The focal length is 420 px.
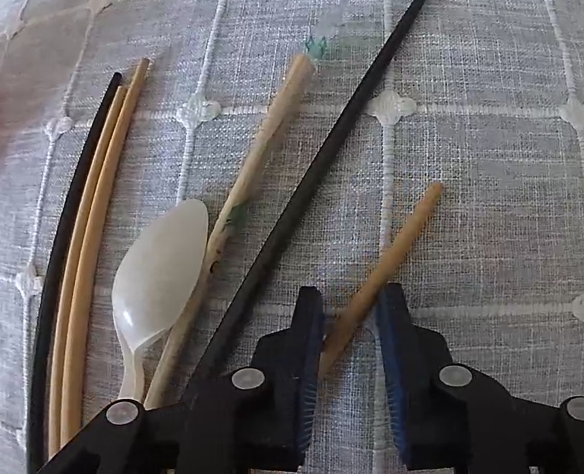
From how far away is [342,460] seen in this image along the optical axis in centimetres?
11.9

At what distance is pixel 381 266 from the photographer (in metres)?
0.127

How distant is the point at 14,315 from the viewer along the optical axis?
0.502 feet

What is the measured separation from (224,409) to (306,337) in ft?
0.100

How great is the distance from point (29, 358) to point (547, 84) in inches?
9.30

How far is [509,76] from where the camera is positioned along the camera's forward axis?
0.131m

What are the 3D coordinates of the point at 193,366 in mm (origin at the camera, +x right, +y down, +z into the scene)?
(-34, 44, 133)

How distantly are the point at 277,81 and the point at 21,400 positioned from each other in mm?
174

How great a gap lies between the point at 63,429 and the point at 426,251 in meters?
0.151

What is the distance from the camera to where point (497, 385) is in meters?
0.073

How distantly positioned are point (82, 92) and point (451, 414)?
18.7cm

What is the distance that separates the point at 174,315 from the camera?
0.126 m

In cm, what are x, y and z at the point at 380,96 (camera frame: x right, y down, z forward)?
(3.1, -4.9, 13.9)

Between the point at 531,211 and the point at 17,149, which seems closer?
the point at 531,211

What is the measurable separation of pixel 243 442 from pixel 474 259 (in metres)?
0.090

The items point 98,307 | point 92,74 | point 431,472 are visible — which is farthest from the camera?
point 92,74

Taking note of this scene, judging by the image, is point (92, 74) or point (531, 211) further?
point (92, 74)

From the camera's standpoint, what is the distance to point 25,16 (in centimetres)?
18.9

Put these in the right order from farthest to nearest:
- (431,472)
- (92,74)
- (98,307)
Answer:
(92,74), (98,307), (431,472)

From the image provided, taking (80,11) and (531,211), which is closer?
(531,211)

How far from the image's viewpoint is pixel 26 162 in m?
0.167

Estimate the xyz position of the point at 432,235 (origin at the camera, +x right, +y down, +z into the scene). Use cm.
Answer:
(4.4, 0.0, 12.7)

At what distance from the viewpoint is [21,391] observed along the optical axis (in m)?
0.146
